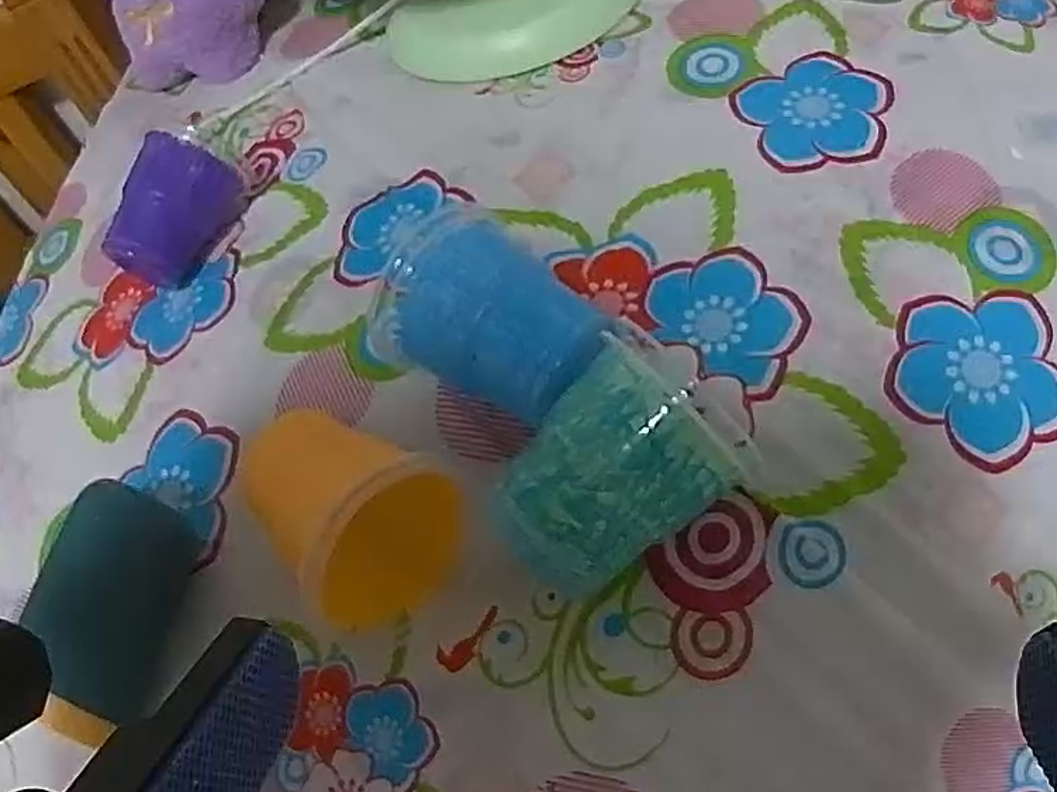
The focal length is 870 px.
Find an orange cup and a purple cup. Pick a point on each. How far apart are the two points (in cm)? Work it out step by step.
Orange cup: at (338, 495), depth ≈ 27.2 cm
Purple cup: at (182, 196), depth ≈ 41.6 cm
Offset in the image plane ≈ 20.7 cm
Depth offset = 41.6 - 27.2 = 14.4 cm
Distance = sqrt(offset in the image plane^2 + depth offset^2) = sqrt(20.7^2 + 14.4^2) = 25.2 cm
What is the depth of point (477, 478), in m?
0.35
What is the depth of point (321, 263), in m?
0.43
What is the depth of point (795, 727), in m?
0.28
